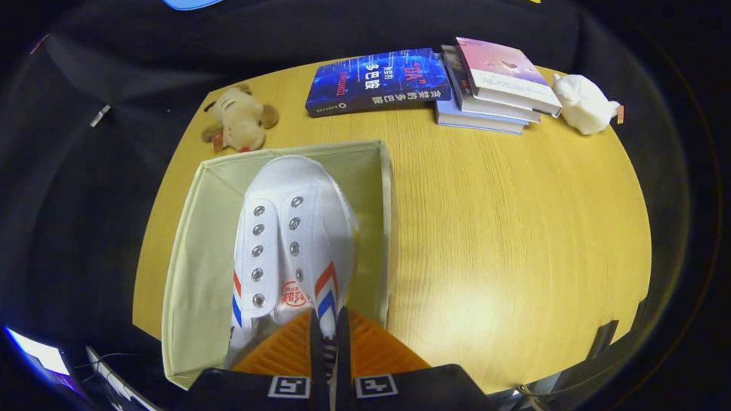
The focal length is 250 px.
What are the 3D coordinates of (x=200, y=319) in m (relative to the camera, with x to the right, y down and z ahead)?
(-0.166, 0.137, 0.186)

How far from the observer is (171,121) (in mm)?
725

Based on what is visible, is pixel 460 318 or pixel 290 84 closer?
pixel 460 318

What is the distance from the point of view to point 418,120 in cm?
41.3

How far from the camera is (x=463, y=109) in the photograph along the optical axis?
14.17 inches

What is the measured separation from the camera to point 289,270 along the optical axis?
0.443 feet

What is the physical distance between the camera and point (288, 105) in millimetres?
488

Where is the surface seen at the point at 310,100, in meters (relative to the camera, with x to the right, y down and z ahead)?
(-0.098, -0.230, 0.421)

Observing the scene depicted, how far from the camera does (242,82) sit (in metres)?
0.603

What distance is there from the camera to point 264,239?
14.1 cm

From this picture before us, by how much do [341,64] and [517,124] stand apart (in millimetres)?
387

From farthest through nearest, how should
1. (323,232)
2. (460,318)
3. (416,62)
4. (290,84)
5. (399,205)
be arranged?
1. (290,84)
2. (416,62)
3. (399,205)
4. (460,318)
5. (323,232)

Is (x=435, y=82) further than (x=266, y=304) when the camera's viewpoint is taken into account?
Yes

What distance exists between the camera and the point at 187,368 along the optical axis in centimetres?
14.2

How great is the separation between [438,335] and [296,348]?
238 millimetres

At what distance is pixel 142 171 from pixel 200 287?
0.870m

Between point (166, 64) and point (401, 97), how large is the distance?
80.0cm

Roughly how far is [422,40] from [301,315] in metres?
0.773

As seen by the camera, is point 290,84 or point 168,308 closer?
point 168,308

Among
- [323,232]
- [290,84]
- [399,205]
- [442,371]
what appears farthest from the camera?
[290,84]

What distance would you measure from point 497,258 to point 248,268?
0.299 meters

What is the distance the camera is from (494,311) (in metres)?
0.259

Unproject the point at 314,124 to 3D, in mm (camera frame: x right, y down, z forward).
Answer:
(-94, -179, 442)
